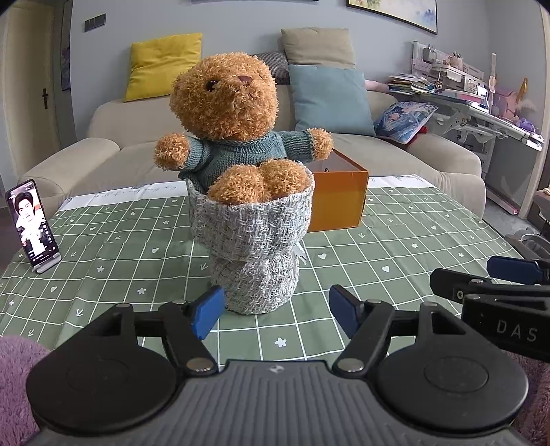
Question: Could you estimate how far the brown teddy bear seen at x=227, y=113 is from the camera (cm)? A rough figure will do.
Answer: About 22 centimeters.

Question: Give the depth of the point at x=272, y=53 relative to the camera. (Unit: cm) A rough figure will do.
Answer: About 122 centimeters.

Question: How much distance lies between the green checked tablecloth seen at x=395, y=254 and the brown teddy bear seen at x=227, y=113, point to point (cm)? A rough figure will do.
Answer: About 35 centimeters.

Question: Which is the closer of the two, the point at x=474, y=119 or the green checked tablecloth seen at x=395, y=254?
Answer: The green checked tablecloth seen at x=395, y=254.

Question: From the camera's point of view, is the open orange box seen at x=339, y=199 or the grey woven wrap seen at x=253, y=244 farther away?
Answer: The open orange box.

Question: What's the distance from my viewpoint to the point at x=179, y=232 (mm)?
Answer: About 448 millimeters.

